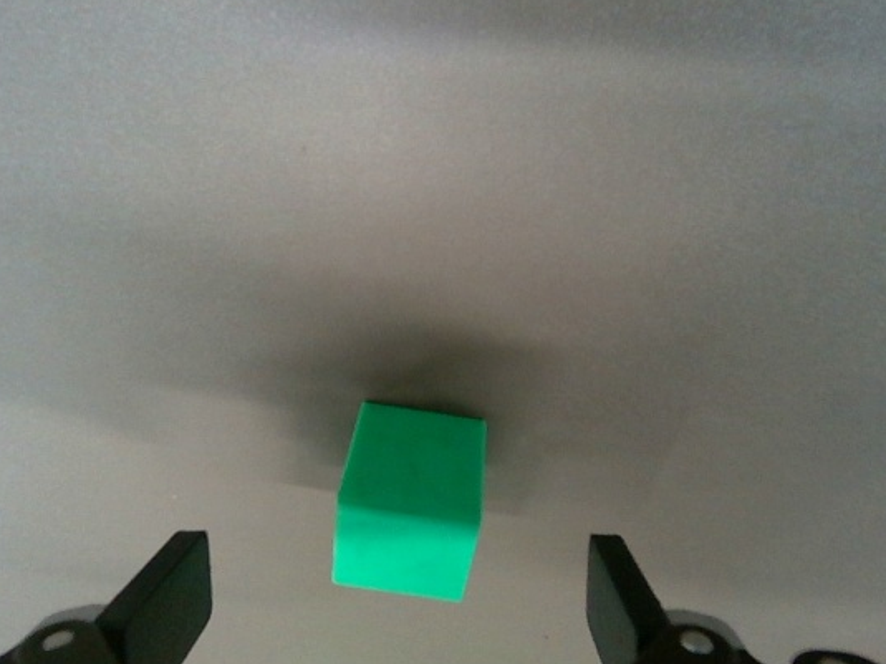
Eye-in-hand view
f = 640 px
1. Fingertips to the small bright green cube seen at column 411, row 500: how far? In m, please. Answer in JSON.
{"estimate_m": 0.025}
